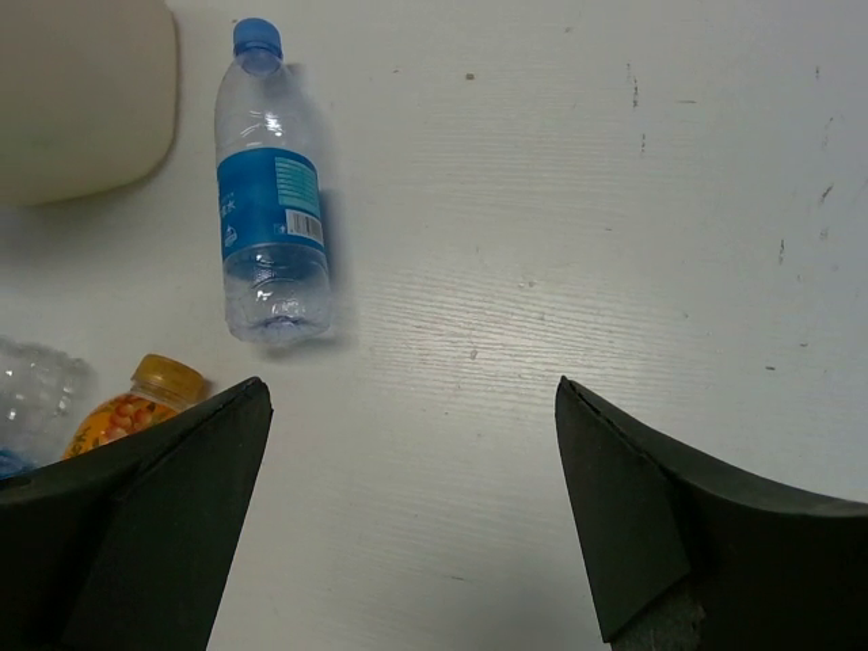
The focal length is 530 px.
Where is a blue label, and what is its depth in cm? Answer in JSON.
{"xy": [269, 189], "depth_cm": 31.3}
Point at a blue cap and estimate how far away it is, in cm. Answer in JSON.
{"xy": [254, 33], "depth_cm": 36.2}
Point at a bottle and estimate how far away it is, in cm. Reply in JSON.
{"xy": [275, 267], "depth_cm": 31.0}
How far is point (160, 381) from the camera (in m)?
0.32
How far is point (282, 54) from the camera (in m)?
0.37
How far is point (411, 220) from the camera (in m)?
0.35
